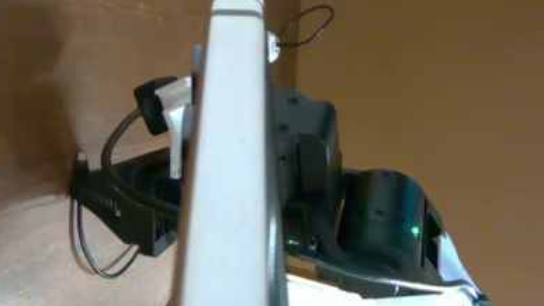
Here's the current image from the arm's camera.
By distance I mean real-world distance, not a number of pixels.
The vector from the spot at pixel (61,160) to the spot at pixel (316,211) has a length of 8.6 in.
The vector from the spot at pixel (87,185) to the spot at pixel (200,173) has a length of 12.9 in.
The vector from the spot at pixel (38,18) to the spot at pixel (319,21) has a length of 32.5 in.
Weighing the spot at pixel (473,197) against the spot at pixel (87,185) for camera distance, the nearer is the spot at pixel (87,185).
The distance between the lens and the spot at pixel (200,173) is 3.2 in.
From where the picture was taken, the spot at pixel (38,18) is about 12.9 in away.
From where the picture was taken, the spot at pixel (61,160) is about 14.6 in away.
As far as I can tell, the spot at pixel (319,21) is 42.3 in from the camera.
